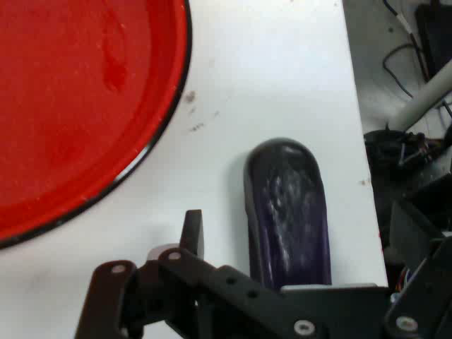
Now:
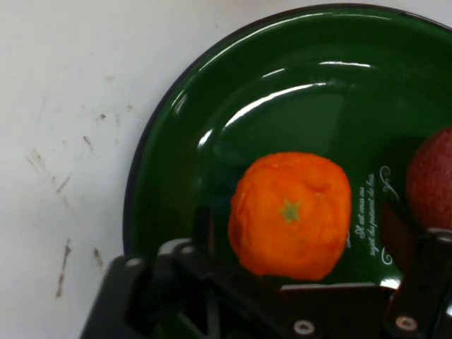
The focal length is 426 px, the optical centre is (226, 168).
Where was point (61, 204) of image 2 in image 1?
out of view
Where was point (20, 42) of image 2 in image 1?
out of view
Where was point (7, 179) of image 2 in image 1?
out of view
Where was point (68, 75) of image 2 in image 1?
out of view
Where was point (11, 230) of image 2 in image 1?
out of view
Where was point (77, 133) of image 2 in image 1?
out of view
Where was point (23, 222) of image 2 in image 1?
out of view
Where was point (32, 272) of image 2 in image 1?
out of view
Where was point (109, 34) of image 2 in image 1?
out of view
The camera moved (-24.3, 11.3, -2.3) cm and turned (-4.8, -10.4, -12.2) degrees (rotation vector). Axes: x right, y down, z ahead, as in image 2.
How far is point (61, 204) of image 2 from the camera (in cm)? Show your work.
Same point in image 1: out of view, so can't triangulate
Depth by eye ≈ 24.1 cm
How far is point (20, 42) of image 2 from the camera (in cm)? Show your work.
Same point in image 1: out of view, so can't triangulate
Depth by eye ≈ 26.7 cm
